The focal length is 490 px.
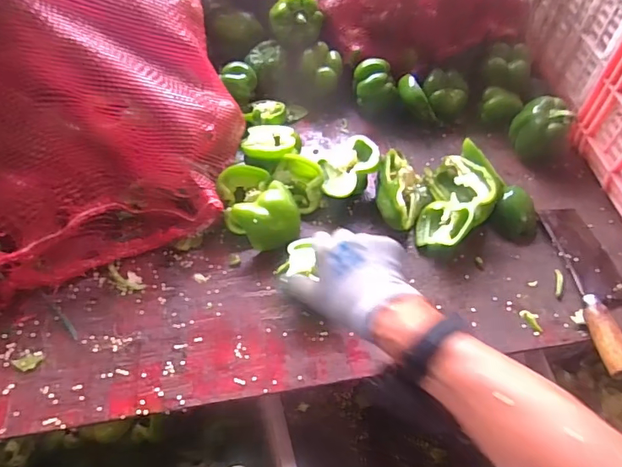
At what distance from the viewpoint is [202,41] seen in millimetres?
668

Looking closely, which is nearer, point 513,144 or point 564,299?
point 564,299

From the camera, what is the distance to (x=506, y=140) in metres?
0.790

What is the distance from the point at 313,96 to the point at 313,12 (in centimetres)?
13.0

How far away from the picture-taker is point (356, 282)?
0.435 metres

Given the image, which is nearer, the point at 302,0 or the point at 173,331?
the point at 173,331

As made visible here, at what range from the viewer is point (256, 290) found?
605 mm

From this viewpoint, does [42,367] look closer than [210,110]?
Yes

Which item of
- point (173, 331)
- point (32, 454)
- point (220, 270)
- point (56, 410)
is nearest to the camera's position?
point (56, 410)

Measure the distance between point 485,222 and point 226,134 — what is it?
1.241ft

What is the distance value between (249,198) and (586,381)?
600 mm

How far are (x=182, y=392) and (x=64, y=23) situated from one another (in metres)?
0.423

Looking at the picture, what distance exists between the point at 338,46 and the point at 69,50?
437 mm

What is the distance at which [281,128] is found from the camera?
0.716 metres

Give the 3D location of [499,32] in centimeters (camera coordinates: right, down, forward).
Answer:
(31.4, -33.5, 81.1)

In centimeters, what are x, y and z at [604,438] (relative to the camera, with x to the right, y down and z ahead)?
(18.9, 13.2, 31.4)

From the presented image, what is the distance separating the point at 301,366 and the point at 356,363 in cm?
6.4

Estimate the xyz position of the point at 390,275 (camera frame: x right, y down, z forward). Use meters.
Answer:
(0.073, 0.038, 0.447)

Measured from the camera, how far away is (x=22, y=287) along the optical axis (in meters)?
0.575

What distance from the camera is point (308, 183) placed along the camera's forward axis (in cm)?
66.5

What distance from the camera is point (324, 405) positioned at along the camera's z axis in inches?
33.76

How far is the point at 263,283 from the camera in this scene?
2.007 feet

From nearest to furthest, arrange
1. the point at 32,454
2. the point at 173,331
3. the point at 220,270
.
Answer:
the point at 173,331, the point at 220,270, the point at 32,454
